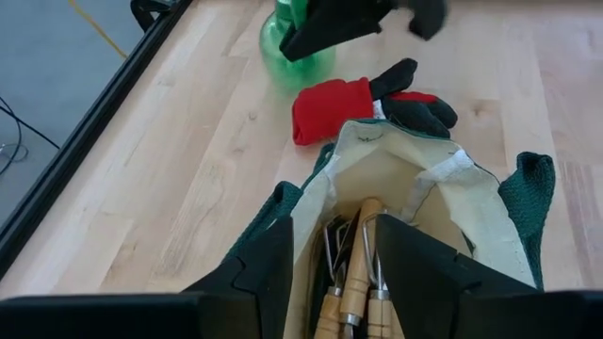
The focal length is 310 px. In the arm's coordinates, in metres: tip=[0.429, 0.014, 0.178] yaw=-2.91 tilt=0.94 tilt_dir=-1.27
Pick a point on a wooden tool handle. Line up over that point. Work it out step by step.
Wooden tool handle: at (356, 279)
Spot straight below the gripper: (336, 298)
Offset right in the image ~ 0.015 m
Offset up in the image ~ 0.010 m
Image right, in the arm's axes = (cos(yaw), sin(yaw)) = (cos(-2.91), sin(-2.91)) = (-0.973, -0.230)
Image up, in the arm's axes = (-sin(yaw), cos(yaw)) = (0.230, -0.973)
Move = offset right * image right + offset up * image up = 0.015 * (-0.973, -0.230) + 0.010 * (0.230, -0.973) = (-0.012, -0.013) m
Target = tip + move = (0.429, 0.014) + (-0.012, -0.013) = (0.417, 0.001) m
Length of the move = sqrt((-0.012)**2 + (-0.013)**2) = 0.018 m
Lined up to begin with (within 0.02 m)? 0.018 < 0.02, so yes
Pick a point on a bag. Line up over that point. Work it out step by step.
Bag: at (497, 211)
Spot straight below the gripper: (336, 298)
Offset right in the image ~ 0.084 m
Offset up in the image ~ 0.023 m
Image right, in the arm's axes = (cos(yaw), sin(yaw)) = (cos(-2.91), sin(-2.91)) = (-0.973, -0.230)
Image up, in the arm's axes = (-sin(yaw), cos(yaw)) = (0.230, -0.973)
Move = offset right * image right + offset up * image up = 0.084 * (-0.973, -0.230) + 0.023 * (0.230, -0.973) = (-0.076, -0.042) m
Target = tip + move = (0.429, 0.014) + (-0.076, -0.042) = (0.353, -0.028) m
Length of the move = sqrt((-0.076)**2 + (-0.042)**2) = 0.087 m
Lined up to begin with (within 0.02 m)? 0.087 >= 0.02, so no
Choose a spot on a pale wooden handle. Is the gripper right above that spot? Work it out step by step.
Pale wooden handle: at (380, 306)
Spot straight below the gripper: (336, 298)
Offset right in the image ~ 0.029 m
Offset up in the image ~ -0.007 m
Image right, in the arm's axes = (cos(yaw), sin(yaw)) = (cos(-2.91), sin(-2.91)) = (-0.973, -0.230)
Image up, in the arm's axes = (-sin(yaw), cos(yaw)) = (0.230, -0.973)
Move = offset right * image right + offset up * image up = 0.029 * (-0.973, -0.230) + (-0.007) * (0.230, -0.973) = (-0.030, 0.000) m
Target = tip + move = (0.429, 0.014) + (-0.030, 0.000) = (0.399, 0.014) m
Length of the move = sqrt((-0.030)**2 + 0.000**2) = 0.030 m
Lined up (within 0.02 m)? 0.030 >= 0.02, so no
